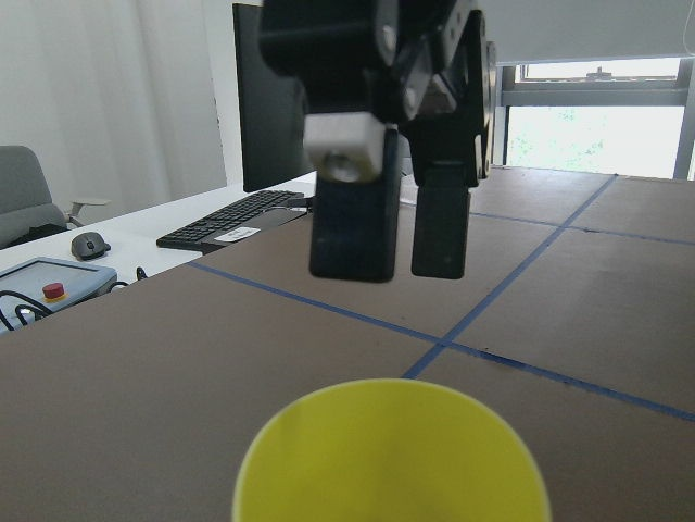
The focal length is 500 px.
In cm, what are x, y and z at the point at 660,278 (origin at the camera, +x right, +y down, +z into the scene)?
(36.7, 1.8, 58.9)

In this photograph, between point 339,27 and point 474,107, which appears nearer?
point 339,27

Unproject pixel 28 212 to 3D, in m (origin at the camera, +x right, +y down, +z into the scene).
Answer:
(-1.149, -0.182, 1.813)

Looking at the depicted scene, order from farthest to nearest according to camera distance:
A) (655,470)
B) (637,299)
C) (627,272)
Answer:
1. (627,272)
2. (637,299)
3. (655,470)

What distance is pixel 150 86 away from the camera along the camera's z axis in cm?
214.2

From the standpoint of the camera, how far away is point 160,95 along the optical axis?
2.13 m

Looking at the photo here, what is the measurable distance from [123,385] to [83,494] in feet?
0.40

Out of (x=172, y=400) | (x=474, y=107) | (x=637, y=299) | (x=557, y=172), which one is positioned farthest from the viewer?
(x=557, y=172)

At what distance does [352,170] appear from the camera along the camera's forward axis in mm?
126

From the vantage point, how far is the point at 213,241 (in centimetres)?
87.2

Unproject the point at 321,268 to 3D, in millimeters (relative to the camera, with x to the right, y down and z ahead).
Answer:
(-7, 1, 141)

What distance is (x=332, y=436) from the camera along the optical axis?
13.9 cm

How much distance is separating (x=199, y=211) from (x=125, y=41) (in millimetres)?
1269

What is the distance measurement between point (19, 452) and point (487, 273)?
1.652 feet

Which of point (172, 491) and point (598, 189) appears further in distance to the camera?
point (598, 189)

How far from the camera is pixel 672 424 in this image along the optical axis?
36.4 cm

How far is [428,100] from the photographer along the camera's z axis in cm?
17.3

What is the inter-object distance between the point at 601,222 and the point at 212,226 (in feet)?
2.47

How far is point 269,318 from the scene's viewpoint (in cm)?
54.5

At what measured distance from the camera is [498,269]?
63.7 cm

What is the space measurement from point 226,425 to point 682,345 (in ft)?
1.34

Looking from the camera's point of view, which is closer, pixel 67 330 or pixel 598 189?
pixel 67 330

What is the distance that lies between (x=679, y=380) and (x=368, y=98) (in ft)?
1.38
